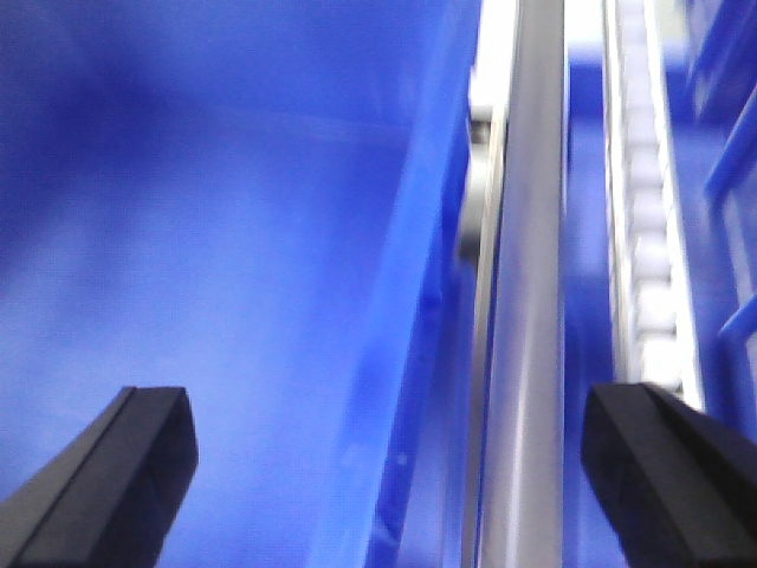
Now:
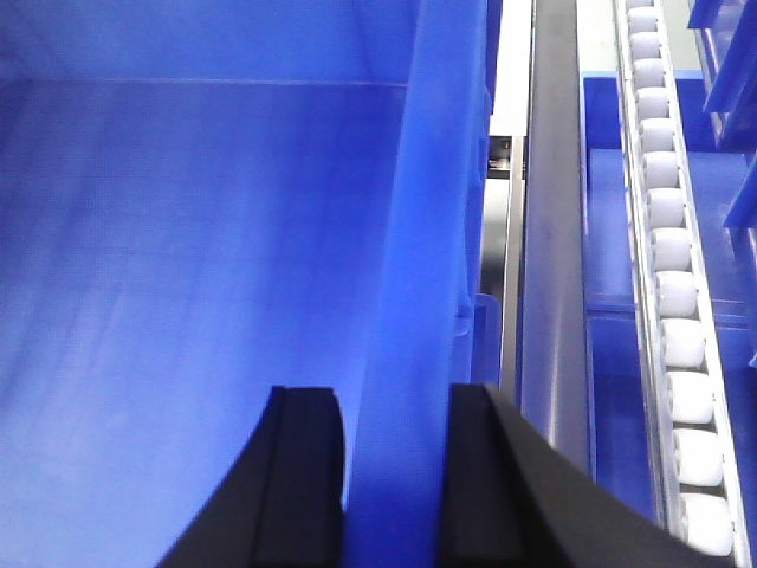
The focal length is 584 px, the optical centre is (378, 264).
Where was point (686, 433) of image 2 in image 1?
hidden
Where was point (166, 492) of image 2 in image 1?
hidden
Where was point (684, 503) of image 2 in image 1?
hidden
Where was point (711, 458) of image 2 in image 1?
hidden
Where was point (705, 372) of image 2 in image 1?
[677, 337]
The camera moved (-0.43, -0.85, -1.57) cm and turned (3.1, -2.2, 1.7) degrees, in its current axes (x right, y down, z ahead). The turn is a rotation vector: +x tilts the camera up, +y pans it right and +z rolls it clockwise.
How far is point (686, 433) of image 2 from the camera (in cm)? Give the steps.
Match in image 1: hidden, so can't triangulate
Estimated depth ≈ 33.8 cm
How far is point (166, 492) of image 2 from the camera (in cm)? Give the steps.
Match in image 1: hidden, so can't triangulate
Estimated depth ≈ 25.8 cm
